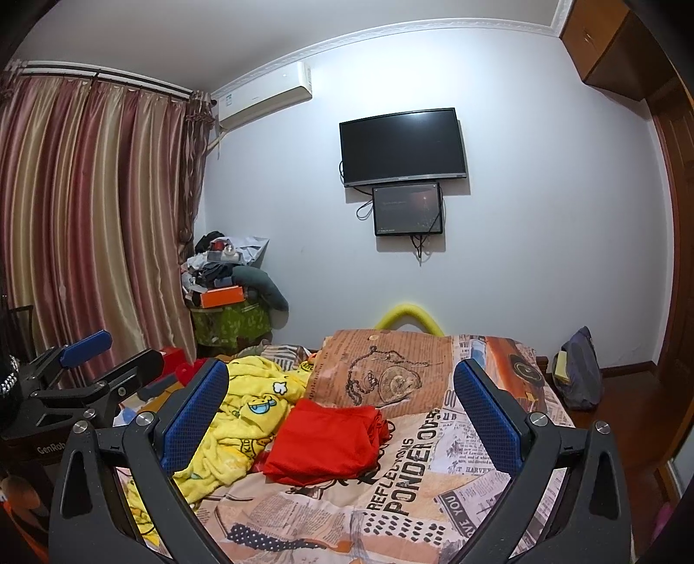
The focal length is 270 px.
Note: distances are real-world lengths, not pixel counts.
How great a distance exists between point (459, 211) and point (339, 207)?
2.417 feet

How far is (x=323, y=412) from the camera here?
0.638 metres

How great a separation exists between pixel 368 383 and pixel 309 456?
318 mm

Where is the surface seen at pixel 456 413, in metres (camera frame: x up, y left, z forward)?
(-0.302, -0.278, 0.538)

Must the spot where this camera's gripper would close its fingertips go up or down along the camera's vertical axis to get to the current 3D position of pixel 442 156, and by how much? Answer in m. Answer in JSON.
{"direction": "up", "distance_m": 0.748}

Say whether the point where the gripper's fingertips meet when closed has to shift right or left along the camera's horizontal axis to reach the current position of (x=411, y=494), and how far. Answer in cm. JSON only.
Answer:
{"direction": "right", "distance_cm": 12.0}

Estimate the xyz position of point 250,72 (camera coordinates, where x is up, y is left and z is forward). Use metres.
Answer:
(1.791, 0.744, 1.617)

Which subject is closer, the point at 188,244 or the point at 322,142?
the point at 322,142

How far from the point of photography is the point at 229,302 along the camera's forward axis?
61.09 inches

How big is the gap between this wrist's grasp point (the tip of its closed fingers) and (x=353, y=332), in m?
0.825

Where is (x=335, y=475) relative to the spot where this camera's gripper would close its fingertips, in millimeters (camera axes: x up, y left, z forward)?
(-317, 7, 281)

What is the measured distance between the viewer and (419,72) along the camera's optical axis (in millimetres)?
1240

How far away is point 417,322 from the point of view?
1.555m

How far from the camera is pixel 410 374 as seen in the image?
754 mm

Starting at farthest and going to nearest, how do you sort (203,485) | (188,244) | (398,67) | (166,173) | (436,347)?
(188,244), (166,173), (398,67), (436,347), (203,485)

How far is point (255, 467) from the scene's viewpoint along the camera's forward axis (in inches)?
18.63

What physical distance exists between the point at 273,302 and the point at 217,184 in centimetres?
115.5

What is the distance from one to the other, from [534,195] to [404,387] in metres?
1.310

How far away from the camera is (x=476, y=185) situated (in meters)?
1.289

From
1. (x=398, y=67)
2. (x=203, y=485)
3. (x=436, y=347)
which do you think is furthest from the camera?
(x=398, y=67)

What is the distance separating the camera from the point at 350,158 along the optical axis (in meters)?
1.471

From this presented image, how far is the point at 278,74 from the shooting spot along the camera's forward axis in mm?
1443

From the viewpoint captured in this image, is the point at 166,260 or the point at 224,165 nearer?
the point at 166,260

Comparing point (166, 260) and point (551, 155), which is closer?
point (551, 155)

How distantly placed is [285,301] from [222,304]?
47.3 cm

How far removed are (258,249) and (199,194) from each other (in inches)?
33.03

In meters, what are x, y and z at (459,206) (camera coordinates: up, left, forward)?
(0.452, -0.681, 1.357)
